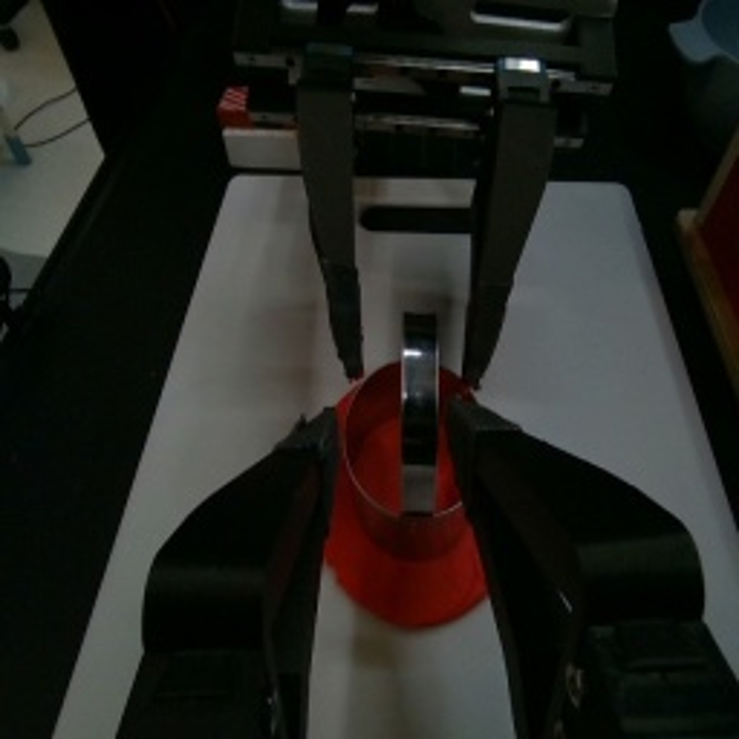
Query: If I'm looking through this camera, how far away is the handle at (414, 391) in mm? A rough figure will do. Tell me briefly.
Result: 156 millimeters, roughly.
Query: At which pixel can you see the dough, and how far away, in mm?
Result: (402, 567), 193 millimeters
